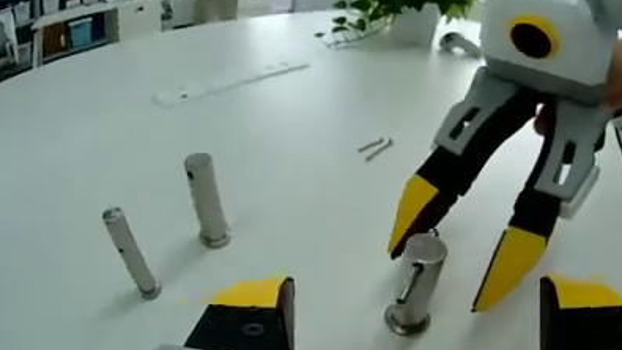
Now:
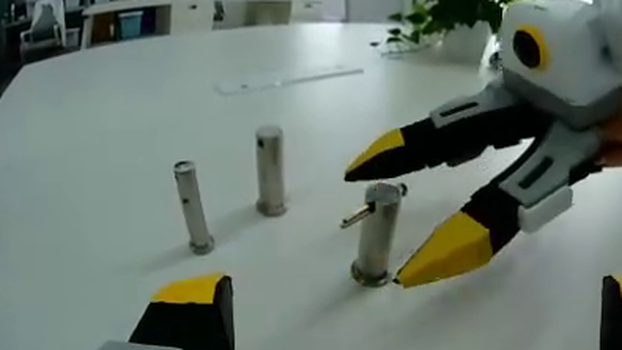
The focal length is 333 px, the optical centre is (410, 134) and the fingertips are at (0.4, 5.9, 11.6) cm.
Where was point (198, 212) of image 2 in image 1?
[137, 258]
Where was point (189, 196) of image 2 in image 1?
[124, 245]
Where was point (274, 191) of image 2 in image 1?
[214, 222]
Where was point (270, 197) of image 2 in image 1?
[210, 229]
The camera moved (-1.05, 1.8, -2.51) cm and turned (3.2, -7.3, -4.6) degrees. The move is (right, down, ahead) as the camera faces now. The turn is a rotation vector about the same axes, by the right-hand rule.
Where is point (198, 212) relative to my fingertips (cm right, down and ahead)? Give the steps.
In image 1: (137, 258)
Lens distortion: too large to triangulate
Estimated depth: about 17.1 cm
Right of the camera: about -13.0 cm
Down from the camera: about 4.8 cm
From the fingertips = (right, down, depth) - fingertips = (-13.0, 4.8, 17.1) - (0.4, 5.9, 11.6) = (-13.4, -1.1, 5.5) cm
If I closed now, would that point be between the fingertips? no
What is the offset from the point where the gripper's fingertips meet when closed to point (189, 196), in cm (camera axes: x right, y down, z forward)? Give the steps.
In image 1: (124, 245)
Lens distortion: too large to triangulate
Estimated depth: about 16.2 cm
Right of the camera: about -13.0 cm
Down from the camera: about 3.6 cm
From the fingertips = (right, down, depth) - fingertips = (-13.0, 3.6, 16.2) - (0.4, 5.9, 11.6) = (-13.4, -2.3, 4.6) cm
If I closed now, would that point be between the fingertips? no
